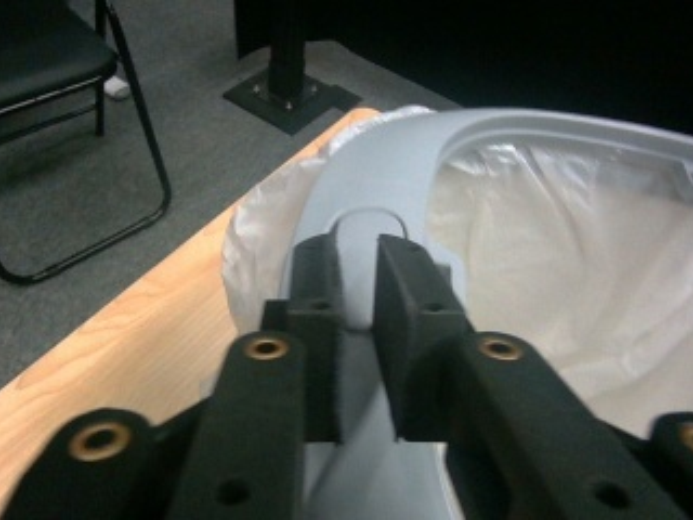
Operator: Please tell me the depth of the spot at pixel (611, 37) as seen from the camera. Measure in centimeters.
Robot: 116.5
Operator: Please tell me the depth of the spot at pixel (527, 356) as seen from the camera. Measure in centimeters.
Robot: 7.3
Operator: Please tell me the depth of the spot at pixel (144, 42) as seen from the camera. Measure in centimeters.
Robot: 168.9
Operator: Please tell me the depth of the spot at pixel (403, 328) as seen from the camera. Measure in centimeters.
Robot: 8.0
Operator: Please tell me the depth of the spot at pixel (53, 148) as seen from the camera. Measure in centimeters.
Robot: 130.2
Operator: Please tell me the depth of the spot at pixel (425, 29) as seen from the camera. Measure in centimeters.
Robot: 148.3
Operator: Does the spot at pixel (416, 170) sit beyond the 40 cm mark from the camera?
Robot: no
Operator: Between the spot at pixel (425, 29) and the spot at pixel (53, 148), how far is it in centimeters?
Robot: 118.0
